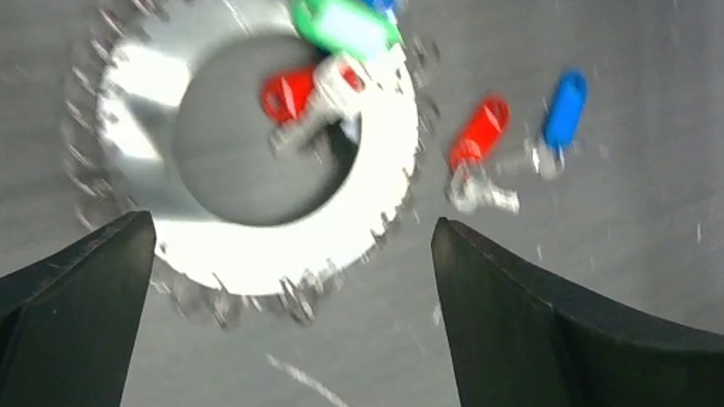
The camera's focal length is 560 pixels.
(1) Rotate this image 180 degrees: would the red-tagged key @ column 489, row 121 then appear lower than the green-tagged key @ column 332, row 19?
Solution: No.
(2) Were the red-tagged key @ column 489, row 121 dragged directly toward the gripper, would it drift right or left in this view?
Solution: Left.
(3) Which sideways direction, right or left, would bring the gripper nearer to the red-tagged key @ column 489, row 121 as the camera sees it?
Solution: Right.
